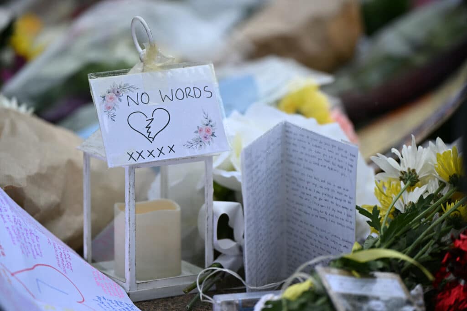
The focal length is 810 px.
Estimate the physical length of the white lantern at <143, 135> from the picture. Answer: Roughly 257 mm
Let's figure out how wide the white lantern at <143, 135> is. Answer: Roughly 118 mm
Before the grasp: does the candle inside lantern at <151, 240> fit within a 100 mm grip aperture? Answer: Yep
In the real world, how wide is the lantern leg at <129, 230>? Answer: Roughly 10 mm
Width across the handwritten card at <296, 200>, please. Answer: Roughly 149 mm
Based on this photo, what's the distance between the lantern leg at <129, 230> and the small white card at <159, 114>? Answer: Roughly 111 mm
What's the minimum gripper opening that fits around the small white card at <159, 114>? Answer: Roughly 112 mm
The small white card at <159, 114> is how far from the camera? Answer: Roughly 742 mm
